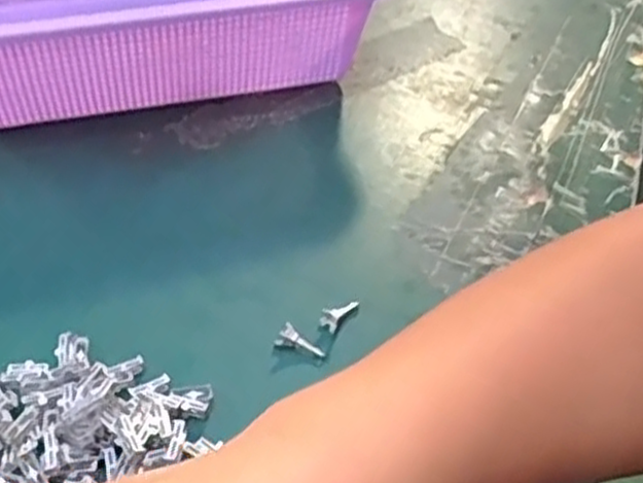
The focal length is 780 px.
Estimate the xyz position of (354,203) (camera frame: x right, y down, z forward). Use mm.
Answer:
(16, -19, 391)

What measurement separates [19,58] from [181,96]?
93mm

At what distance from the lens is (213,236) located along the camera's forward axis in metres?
0.369

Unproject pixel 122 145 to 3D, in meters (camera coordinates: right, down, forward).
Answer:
(-0.108, -0.052, 0.420)

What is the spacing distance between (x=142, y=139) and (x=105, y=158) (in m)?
0.025

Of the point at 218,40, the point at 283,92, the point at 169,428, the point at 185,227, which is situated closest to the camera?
the point at 169,428

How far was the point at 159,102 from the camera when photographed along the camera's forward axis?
43.8 centimetres

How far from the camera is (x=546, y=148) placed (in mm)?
431

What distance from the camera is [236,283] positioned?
0.349 metres

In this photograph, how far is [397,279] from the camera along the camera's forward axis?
358 millimetres

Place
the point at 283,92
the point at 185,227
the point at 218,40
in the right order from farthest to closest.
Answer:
the point at 283,92, the point at 218,40, the point at 185,227

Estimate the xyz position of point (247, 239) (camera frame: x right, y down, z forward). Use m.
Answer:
(-0.036, -0.001, 0.370)

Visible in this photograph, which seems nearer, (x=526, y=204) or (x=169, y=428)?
(x=169, y=428)

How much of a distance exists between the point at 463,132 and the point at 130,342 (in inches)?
8.74

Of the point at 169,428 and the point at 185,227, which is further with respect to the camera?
the point at 185,227

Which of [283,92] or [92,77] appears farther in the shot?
[283,92]

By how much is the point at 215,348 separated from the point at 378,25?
0.938 feet

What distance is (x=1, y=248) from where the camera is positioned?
360 millimetres

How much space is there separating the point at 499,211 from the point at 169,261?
0.164m

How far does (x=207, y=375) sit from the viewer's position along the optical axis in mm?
309

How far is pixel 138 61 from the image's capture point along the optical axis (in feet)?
1.331

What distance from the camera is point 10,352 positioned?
31.1cm

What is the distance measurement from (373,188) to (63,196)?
15.6 cm
